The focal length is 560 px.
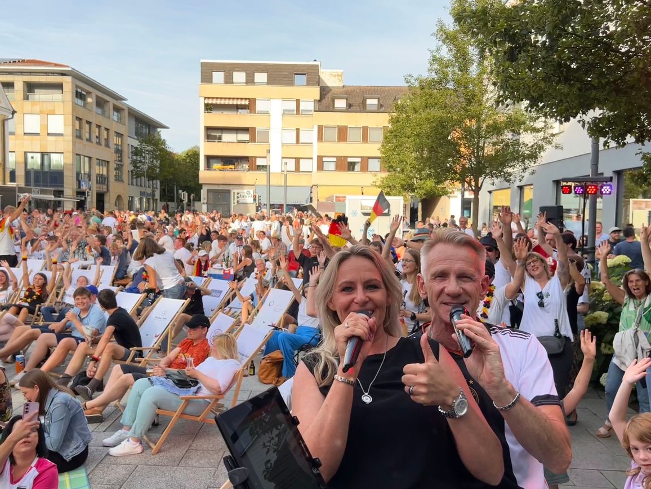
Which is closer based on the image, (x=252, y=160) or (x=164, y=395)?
(x=164, y=395)

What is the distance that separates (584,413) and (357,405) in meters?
5.23

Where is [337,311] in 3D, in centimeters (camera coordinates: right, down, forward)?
(4, 25, 210)

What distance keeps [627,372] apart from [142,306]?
320 inches

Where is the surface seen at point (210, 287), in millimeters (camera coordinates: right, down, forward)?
(-2155, 805, 10597)

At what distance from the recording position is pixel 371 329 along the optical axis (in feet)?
5.55

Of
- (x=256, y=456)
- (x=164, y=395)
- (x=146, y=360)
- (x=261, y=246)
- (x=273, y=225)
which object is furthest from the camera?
(x=273, y=225)

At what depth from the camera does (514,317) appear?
564 centimetres

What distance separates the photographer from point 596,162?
12.8 m

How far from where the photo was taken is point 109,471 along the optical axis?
4.67 metres

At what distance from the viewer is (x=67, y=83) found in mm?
53125

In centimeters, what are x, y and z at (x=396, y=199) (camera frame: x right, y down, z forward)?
(344, -215, 2732)

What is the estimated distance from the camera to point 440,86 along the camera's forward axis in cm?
2078

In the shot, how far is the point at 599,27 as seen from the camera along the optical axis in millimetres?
6945

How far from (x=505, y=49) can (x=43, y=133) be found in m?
56.0

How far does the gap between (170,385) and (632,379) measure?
396 cm

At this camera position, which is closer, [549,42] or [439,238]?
[439,238]

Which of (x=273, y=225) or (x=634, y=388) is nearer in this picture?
(x=634, y=388)

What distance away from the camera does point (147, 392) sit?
5.28m

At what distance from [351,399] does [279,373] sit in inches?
225

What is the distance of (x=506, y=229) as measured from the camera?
5217mm

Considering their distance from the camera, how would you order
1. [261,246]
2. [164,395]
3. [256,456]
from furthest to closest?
[261,246] > [164,395] > [256,456]

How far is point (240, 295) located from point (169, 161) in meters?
63.4
